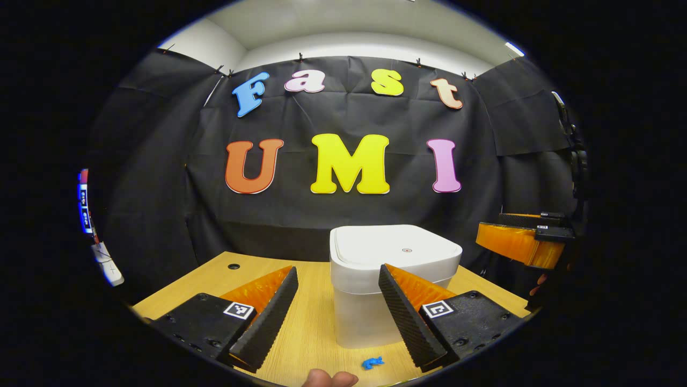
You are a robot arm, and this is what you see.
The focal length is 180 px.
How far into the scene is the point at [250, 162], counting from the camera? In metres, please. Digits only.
0.701
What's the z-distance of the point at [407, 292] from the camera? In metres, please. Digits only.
0.095
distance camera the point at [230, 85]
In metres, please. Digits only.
0.656
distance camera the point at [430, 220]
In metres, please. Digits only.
0.726
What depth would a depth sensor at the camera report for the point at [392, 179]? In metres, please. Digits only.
0.711
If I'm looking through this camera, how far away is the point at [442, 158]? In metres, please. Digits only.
0.691
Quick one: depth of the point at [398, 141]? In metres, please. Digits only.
0.710
